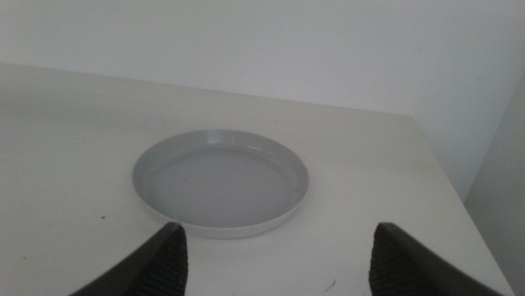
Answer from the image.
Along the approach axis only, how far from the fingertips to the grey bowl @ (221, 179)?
27.9 cm.

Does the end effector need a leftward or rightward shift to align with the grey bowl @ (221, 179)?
Left.

